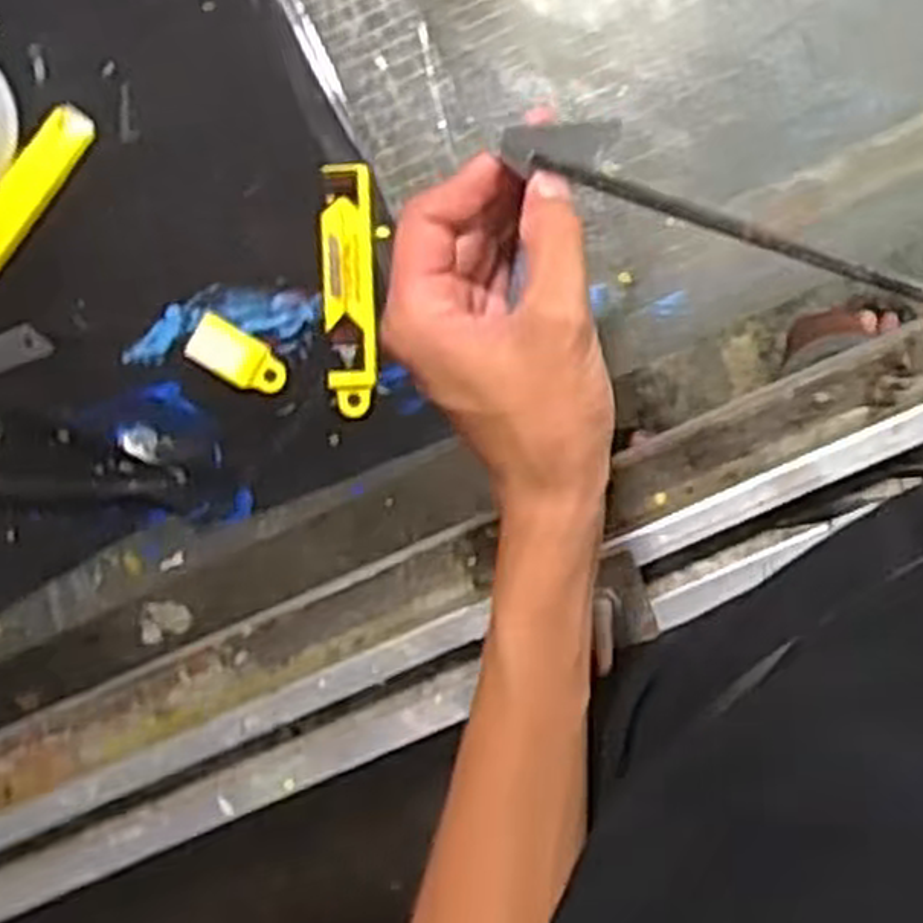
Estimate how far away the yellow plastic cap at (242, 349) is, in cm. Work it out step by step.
Opposite edges: (191, 332), (286, 384)
Actual span ≈ 5.7 cm
Apparent span = √((286 − 191)² + (384 − 332)²) = 108 px
Focal length ≈ 1170 px
Depth = focal length × actual span ÷ apparent span = 1170 × 5.7 ÷ 108 = 61.8 cm
